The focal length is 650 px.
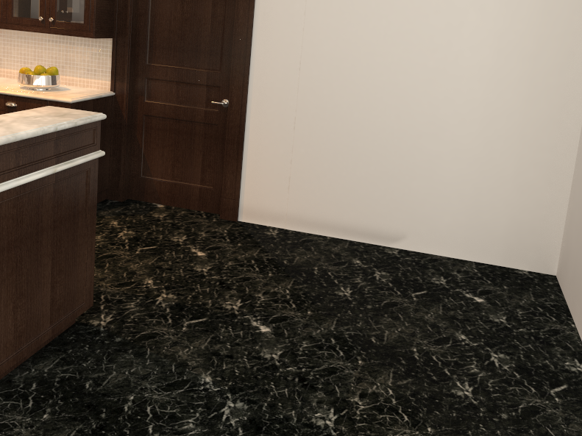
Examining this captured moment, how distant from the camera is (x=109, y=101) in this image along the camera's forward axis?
16.8 ft

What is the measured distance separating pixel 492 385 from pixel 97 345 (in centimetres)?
189

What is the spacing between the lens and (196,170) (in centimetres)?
527

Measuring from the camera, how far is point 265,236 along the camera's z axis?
16.1 ft

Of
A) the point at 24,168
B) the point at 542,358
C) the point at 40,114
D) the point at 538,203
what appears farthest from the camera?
the point at 538,203

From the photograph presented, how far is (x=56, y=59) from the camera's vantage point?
5206 mm

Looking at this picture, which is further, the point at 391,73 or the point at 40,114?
the point at 391,73

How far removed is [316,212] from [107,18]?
7.26 feet

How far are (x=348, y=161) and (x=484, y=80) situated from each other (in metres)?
1.13

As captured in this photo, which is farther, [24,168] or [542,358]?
[542,358]

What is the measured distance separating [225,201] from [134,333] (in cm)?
195

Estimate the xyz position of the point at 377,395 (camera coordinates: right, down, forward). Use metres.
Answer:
(0.38, 0.78, 3.05)

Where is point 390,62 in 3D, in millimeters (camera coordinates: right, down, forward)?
(712, -1106, 4564)

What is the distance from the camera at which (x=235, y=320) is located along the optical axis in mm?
3595

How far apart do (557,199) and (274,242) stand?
2003mm

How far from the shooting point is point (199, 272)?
13.6 feet

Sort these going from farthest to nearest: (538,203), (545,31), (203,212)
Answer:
1. (203,212)
2. (538,203)
3. (545,31)

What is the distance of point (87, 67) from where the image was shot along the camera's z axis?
16.9 feet

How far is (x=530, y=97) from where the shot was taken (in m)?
4.40

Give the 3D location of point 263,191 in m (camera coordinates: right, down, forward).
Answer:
(-0.21, -0.21, 5.08)

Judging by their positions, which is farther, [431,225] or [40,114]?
[431,225]

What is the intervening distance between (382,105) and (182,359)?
7.91 ft

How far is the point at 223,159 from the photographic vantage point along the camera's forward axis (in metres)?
5.17
